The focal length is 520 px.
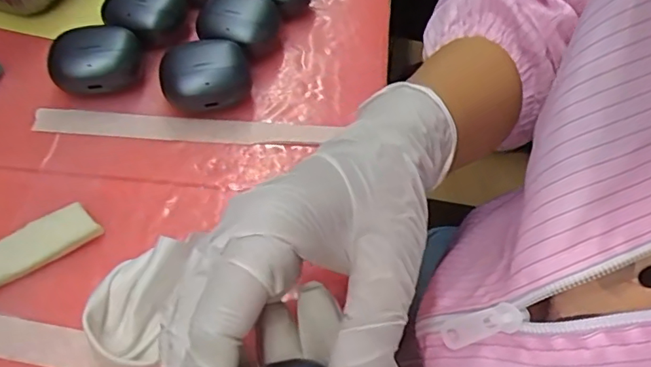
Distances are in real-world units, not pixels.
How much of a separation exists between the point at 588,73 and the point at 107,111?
281 millimetres

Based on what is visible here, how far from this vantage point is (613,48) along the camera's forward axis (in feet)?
0.55

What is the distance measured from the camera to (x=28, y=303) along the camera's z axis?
0.845ft

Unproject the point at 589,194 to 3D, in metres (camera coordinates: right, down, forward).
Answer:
(0.085, 0.004, 0.166)

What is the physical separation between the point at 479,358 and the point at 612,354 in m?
0.04

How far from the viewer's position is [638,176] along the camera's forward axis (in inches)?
6.60

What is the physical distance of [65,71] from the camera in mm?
324

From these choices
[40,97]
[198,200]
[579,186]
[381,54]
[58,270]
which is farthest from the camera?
[381,54]

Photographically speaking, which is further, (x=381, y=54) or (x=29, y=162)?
(x=381, y=54)

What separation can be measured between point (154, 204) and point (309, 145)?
9.9 cm

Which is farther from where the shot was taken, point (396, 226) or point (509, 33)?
point (509, 33)

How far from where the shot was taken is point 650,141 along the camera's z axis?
0.547ft

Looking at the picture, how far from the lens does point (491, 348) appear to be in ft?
0.60

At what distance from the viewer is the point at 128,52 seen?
1.071 feet

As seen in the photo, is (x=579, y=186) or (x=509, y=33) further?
(x=509, y=33)

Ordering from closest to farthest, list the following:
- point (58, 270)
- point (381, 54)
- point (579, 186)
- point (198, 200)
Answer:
point (579, 186), point (58, 270), point (198, 200), point (381, 54)

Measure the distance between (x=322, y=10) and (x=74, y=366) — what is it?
298mm

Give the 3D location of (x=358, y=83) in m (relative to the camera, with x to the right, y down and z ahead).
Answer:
(0.023, -0.070, 0.360)

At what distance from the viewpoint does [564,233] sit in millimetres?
167

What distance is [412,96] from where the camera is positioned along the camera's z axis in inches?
9.45

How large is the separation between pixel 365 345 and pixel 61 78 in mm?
270

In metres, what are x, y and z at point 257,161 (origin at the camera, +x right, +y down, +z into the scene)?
(-0.041, -0.013, 0.311)

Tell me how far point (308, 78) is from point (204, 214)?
12.7cm
